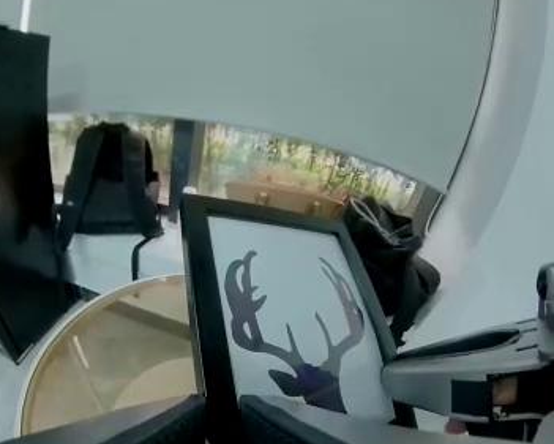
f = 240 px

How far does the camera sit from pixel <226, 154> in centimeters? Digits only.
110.7
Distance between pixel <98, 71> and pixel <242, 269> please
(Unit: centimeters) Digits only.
97.5
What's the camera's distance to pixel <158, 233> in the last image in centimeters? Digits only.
75.0
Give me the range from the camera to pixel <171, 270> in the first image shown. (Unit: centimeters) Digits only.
68.8
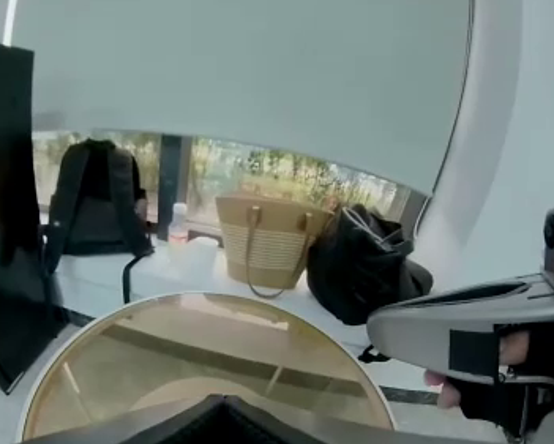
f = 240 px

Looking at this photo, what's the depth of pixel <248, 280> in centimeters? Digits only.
70.0
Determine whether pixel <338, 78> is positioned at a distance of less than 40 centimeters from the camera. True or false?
false
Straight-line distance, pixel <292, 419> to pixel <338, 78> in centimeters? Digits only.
81.0
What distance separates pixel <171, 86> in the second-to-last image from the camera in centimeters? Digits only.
68.8
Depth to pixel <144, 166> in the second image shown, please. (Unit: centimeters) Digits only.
83.6
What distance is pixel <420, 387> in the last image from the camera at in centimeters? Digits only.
80.8
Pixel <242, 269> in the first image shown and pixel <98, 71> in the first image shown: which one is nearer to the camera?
pixel <242, 269> in the first image shown
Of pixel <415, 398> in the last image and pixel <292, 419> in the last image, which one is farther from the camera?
pixel <415, 398> in the last image
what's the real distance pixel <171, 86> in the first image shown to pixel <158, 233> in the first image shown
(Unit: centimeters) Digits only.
48.5
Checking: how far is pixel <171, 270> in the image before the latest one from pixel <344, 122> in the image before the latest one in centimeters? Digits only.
69.0
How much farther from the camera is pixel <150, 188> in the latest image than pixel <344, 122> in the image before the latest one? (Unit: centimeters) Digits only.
15.0
